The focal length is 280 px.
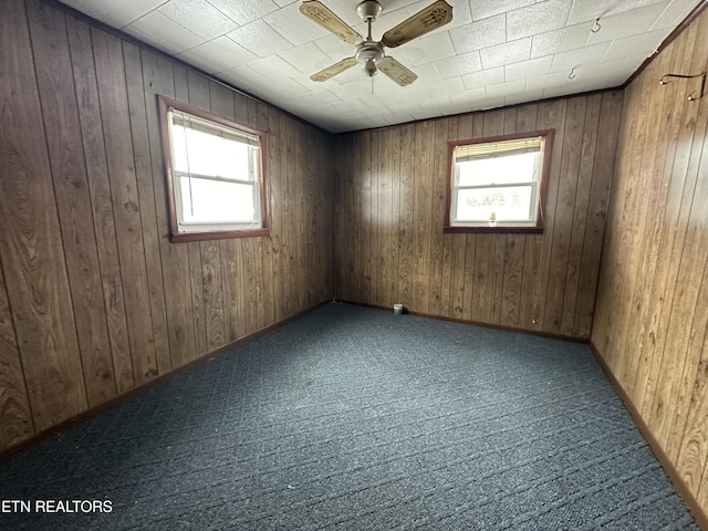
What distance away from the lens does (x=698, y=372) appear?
4.05 feet

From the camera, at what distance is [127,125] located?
5.94ft

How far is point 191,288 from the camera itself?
227 centimetres

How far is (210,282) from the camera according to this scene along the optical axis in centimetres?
241

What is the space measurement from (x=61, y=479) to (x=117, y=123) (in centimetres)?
195

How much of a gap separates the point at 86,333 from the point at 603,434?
10.1 feet

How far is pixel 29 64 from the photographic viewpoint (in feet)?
4.63

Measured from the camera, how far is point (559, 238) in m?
2.75

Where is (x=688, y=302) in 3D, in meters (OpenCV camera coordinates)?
(1.61, 0.18, 1.34)

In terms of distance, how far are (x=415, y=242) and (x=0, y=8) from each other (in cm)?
338

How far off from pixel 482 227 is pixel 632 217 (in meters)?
1.19

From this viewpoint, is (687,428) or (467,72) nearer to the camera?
(687,428)

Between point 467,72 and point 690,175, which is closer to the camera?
point 690,175

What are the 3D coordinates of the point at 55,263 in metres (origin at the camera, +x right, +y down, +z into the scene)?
(-1.65, -0.01, 1.54)

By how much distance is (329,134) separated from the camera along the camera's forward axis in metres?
3.74

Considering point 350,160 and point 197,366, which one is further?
point 350,160

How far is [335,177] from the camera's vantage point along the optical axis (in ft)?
12.7

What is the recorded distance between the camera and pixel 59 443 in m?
1.52

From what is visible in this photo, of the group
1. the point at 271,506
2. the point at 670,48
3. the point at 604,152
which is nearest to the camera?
the point at 271,506

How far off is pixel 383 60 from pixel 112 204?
6.16 feet

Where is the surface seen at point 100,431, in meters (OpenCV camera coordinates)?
(-1.46, 0.96, 1.60)

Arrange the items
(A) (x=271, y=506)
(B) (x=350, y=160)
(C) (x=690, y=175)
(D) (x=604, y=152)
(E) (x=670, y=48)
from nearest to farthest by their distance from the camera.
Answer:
(A) (x=271, y=506), (C) (x=690, y=175), (E) (x=670, y=48), (D) (x=604, y=152), (B) (x=350, y=160)

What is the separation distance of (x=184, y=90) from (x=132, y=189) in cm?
87
